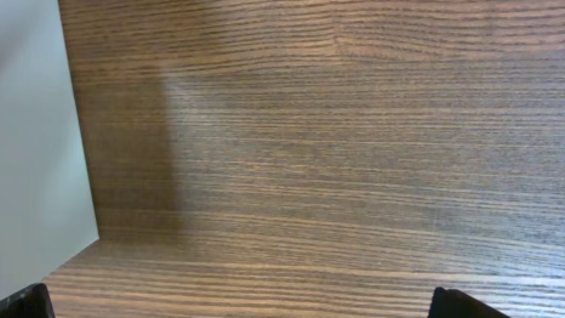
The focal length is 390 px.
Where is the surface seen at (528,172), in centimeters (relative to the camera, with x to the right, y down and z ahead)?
(12.6, 0.7, 21.3)

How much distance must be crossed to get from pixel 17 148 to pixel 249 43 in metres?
0.132

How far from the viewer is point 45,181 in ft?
0.678

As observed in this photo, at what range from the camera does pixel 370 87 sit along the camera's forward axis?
0.700ft

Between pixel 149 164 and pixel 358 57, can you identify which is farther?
pixel 149 164

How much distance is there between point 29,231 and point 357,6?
0.673 feet

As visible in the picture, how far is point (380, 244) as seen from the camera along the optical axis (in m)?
0.232

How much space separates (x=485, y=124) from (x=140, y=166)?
198mm

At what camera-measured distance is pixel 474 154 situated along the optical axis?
0.214 meters

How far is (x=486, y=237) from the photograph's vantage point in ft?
0.731

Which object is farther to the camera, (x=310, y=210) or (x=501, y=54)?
(x=310, y=210)

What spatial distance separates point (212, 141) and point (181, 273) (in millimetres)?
93

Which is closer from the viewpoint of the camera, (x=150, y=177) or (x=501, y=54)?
(x=501, y=54)

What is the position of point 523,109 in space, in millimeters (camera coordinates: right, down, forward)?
(120, -25, 206)

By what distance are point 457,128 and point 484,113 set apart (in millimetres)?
14

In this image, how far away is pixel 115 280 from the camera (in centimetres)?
26.3

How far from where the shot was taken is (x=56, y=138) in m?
0.217

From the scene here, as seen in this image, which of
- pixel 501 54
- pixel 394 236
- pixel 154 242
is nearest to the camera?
pixel 501 54

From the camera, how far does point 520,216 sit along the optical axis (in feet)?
0.715

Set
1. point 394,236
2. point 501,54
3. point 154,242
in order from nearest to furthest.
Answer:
point 501,54, point 394,236, point 154,242

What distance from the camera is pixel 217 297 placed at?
0.255m

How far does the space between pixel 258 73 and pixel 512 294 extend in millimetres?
187

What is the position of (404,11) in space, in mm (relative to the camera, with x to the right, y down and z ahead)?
(61, -74, 203)
